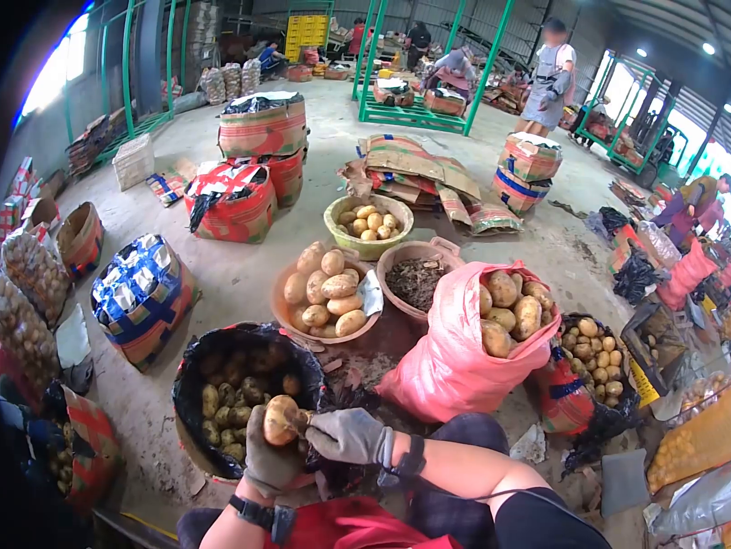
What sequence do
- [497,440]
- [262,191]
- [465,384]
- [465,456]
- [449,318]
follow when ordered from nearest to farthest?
[465,456]
[497,440]
[449,318]
[465,384]
[262,191]

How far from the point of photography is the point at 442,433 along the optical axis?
43.2 cm

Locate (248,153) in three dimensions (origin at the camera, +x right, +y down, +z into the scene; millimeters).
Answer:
(-633, -630, 1290)

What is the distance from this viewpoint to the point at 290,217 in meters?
1.445

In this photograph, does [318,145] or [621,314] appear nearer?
[621,314]

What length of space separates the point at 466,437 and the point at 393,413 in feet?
1.501

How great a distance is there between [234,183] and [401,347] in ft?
3.367

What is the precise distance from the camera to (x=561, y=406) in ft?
2.333

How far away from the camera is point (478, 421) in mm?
413

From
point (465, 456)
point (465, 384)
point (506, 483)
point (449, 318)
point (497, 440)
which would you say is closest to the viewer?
point (506, 483)

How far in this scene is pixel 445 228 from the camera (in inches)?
59.38

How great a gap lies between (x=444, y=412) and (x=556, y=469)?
0.618m

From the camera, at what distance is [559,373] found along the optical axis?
2.430 ft

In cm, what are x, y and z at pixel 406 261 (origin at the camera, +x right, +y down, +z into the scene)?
(17.2, -5.6, 118.0)

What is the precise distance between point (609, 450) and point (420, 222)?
155.8 cm

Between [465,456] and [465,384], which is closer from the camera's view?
[465,456]

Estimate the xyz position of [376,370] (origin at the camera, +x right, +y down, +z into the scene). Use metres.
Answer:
(0.034, 0.333, 0.941)

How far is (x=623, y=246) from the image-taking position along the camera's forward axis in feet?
4.495

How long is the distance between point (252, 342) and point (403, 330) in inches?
21.56

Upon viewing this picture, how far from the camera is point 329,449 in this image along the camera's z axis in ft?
1.123

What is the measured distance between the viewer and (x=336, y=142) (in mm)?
2163

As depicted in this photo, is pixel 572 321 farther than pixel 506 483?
Yes

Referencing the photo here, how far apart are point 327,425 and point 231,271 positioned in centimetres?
106.0
